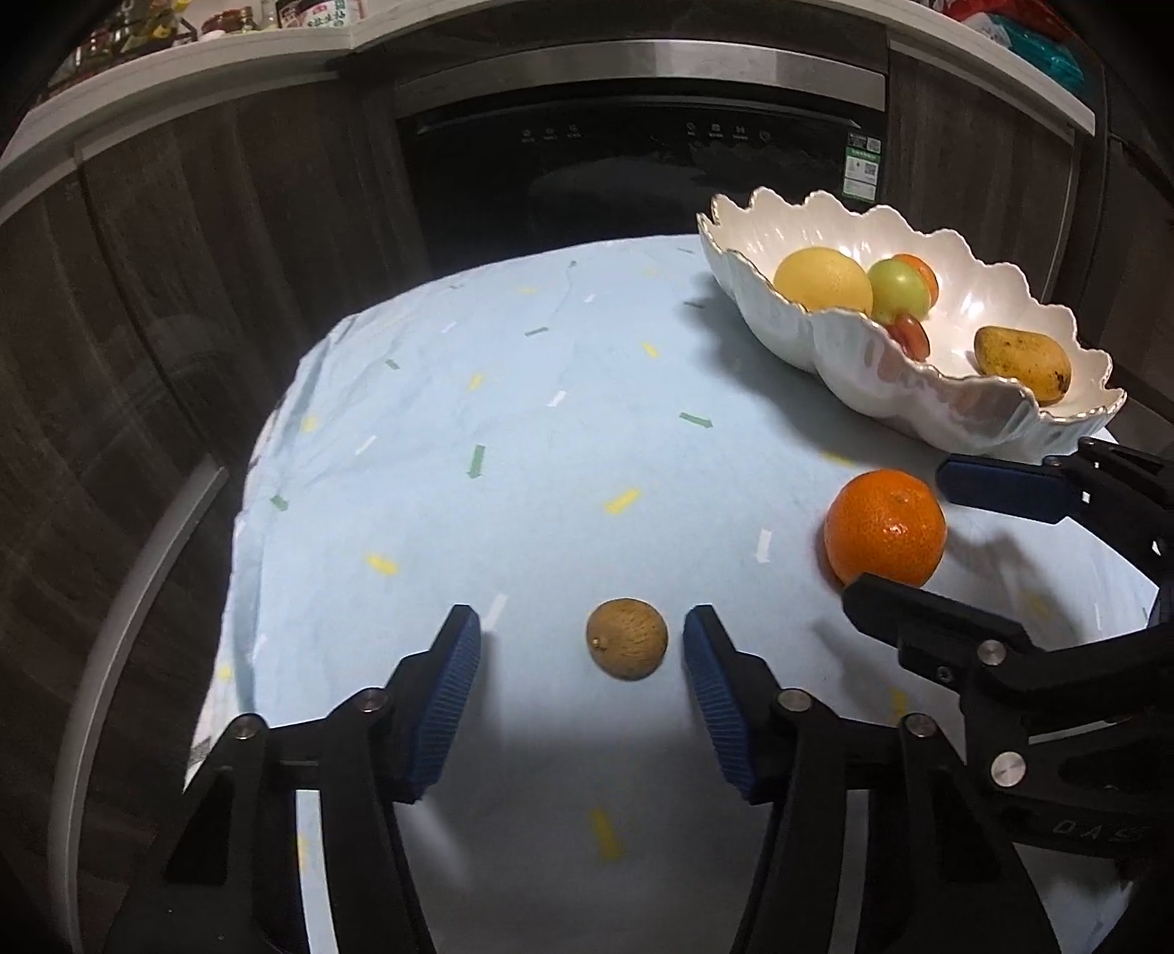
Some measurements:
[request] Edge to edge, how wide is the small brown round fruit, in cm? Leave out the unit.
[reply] 2.3
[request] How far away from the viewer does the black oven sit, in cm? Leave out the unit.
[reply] 39.8
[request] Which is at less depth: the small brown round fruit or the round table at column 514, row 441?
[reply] small brown round fruit
